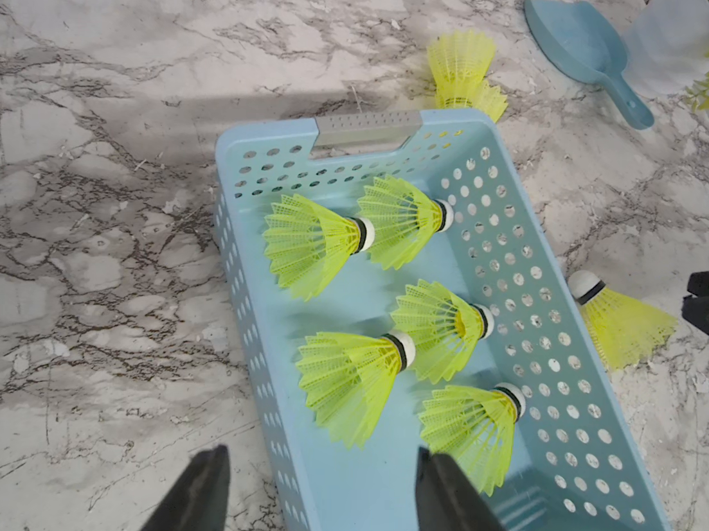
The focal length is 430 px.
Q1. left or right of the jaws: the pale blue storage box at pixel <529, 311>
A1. right

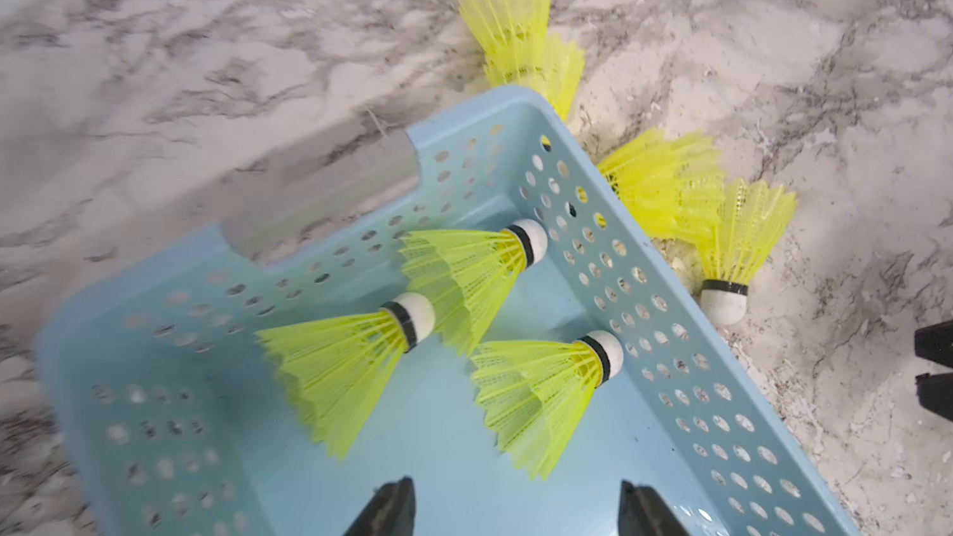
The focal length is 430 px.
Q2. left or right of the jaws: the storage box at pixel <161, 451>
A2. left

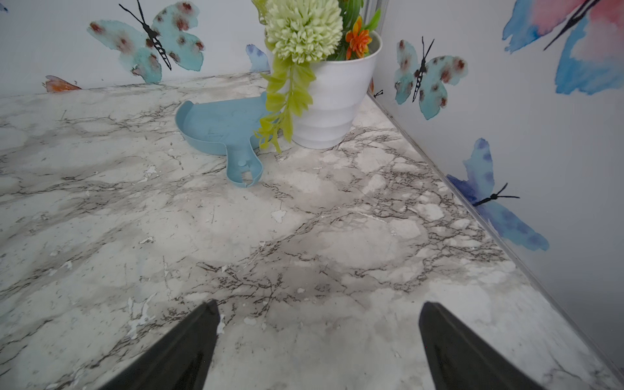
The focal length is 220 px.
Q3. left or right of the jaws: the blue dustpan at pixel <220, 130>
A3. left

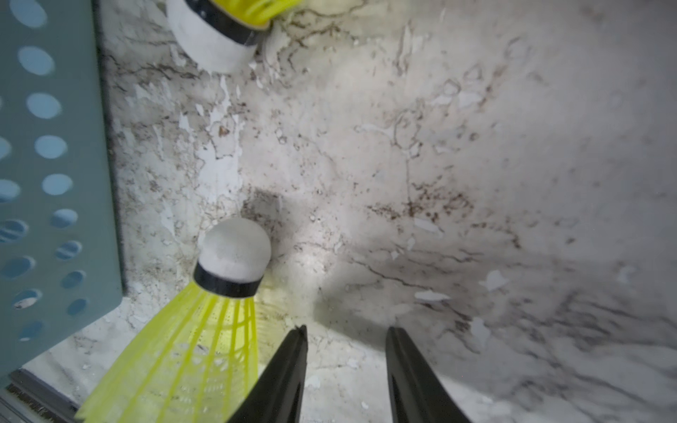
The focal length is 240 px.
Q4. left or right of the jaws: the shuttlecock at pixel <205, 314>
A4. left

